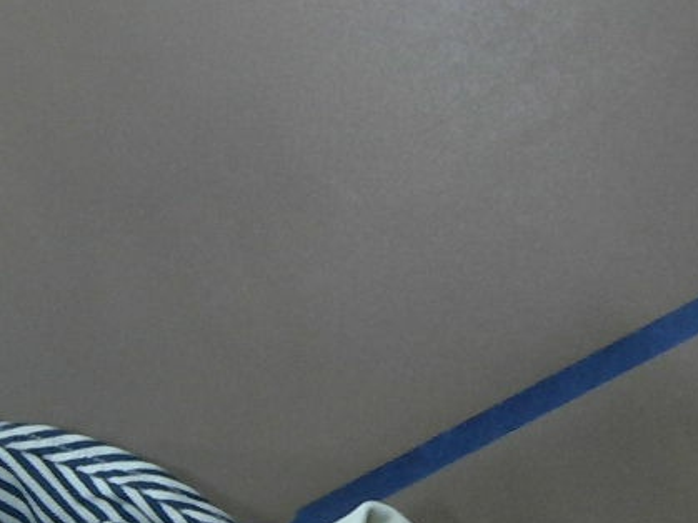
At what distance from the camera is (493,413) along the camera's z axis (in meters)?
0.240

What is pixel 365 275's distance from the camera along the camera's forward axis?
0.854 ft

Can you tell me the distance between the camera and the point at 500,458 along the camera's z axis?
237 millimetres

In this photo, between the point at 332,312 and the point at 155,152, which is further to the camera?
the point at 155,152

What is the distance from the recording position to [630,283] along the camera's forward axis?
239 millimetres

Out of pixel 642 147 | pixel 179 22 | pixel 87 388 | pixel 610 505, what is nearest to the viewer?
pixel 610 505

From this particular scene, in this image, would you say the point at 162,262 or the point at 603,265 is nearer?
the point at 603,265

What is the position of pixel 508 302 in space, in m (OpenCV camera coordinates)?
(0.052, 0.013, 0.247)

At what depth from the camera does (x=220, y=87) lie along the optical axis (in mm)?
289

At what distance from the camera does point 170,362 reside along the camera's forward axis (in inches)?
10.66

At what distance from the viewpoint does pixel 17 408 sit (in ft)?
0.924

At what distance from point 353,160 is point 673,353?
123 millimetres

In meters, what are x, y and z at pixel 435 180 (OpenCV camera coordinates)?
(0.029, -0.027, 0.262)

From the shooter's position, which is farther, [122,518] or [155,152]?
[155,152]

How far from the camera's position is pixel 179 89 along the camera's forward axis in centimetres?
29.3

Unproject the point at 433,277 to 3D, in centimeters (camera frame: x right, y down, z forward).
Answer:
(2.8, 0.5, 25.5)

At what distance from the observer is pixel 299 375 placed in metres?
0.258

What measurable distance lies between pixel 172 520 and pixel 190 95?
15.1 cm

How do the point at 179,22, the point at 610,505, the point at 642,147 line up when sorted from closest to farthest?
the point at 610,505
the point at 642,147
the point at 179,22

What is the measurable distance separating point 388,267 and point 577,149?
73 millimetres

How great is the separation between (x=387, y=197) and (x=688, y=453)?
0.126m

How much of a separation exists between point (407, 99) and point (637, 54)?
0.255 ft

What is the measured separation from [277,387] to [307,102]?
10.1cm
